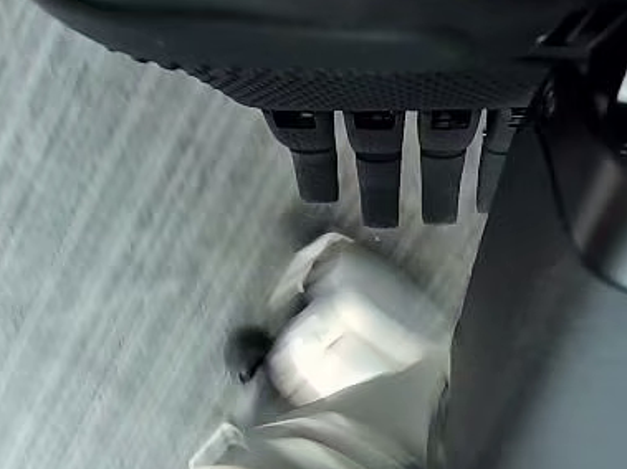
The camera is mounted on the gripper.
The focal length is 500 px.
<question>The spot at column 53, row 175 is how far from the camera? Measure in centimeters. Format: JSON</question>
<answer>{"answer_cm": 61.1}</answer>
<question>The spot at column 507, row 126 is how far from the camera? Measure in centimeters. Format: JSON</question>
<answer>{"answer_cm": 13.4}</answer>
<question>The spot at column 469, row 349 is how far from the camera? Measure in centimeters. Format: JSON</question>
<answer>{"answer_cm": 8.0}</answer>
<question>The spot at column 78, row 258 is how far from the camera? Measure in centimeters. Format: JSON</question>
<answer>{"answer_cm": 62.8}</answer>
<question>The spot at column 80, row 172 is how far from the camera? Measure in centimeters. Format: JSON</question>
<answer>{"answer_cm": 60.5}</answer>
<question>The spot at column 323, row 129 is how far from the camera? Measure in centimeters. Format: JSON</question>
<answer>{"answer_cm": 14.2}</answer>
